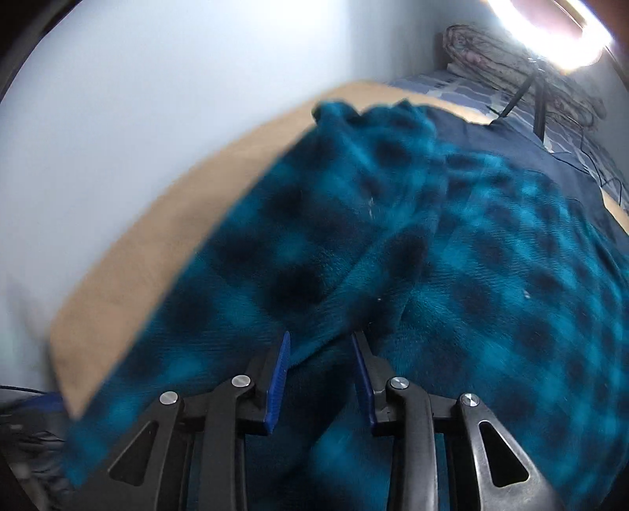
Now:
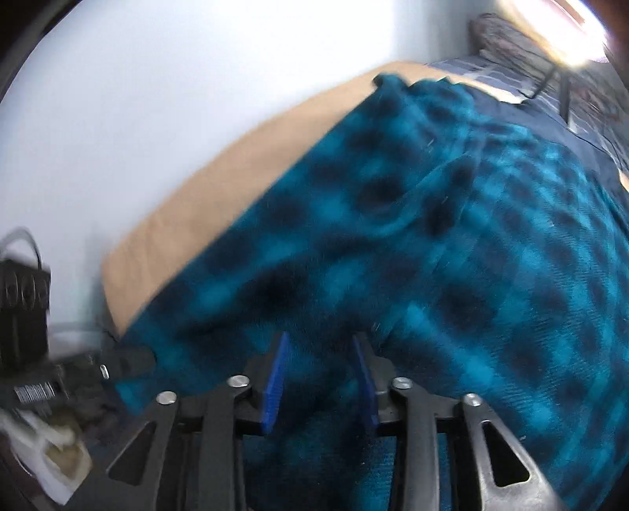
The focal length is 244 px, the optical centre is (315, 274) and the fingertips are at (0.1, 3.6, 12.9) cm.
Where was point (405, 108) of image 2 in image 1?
[344, 150]
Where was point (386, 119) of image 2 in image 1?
[317, 169]
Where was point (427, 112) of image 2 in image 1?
[374, 151]
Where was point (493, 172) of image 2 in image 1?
[456, 230]
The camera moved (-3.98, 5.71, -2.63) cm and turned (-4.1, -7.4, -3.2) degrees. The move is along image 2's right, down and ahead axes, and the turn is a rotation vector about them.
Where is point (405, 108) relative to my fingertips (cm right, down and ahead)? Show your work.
Same point in image 1: (344, 150)
Lens distortion: too large to triangulate
Depth by eye ≈ 19.8 cm
Right of the camera ≈ 9.4 cm
Down from the camera ≈ -17.2 cm
Offset = (right, down, depth) - fingertips = (9.4, -17.2, 19.8) - (0.1, 3.6, 12.9) = (9.3, -20.8, 6.9) cm
Between the fingers? no
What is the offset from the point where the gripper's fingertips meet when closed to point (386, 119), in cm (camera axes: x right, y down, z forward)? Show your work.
Same point in image 1: (317, 169)
Lens distortion: too large to triangulate
Depth by eye ≈ 20.0 cm
Right of the camera ≈ 7.0 cm
Down from the camera ≈ -15.4 cm
Offset = (right, down, depth) - fingertips = (7.0, -15.4, 20.0) - (0.1, 3.6, 12.9) = (6.9, -19.0, 7.1) cm
Between the fingers? no
